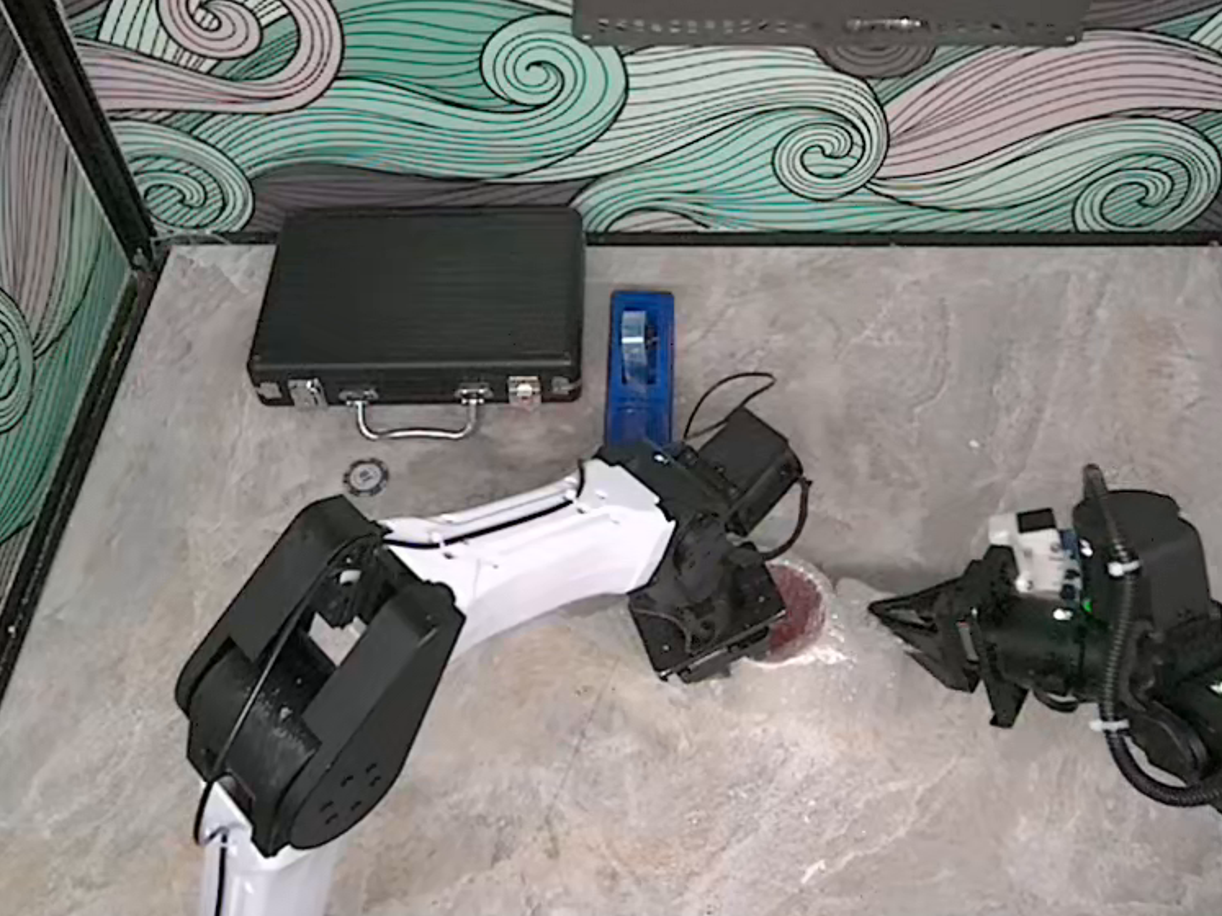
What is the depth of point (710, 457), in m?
0.761
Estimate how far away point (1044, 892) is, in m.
0.826
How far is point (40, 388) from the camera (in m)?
1.102
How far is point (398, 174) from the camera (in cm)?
123.6
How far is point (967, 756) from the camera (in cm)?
89.0
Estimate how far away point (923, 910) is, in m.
0.820
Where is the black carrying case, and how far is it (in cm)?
(494, 314), 110.1 cm
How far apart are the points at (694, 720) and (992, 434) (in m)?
0.384
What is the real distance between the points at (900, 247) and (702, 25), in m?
0.345
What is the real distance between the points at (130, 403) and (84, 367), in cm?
10.7
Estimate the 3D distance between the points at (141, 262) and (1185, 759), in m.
1.091
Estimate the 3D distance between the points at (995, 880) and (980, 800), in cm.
5.6
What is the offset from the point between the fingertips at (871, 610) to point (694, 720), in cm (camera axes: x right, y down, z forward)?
-11.7, 10.6, 9.6
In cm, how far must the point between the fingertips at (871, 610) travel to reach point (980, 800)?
18.7
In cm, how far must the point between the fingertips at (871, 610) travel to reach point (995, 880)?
21.5
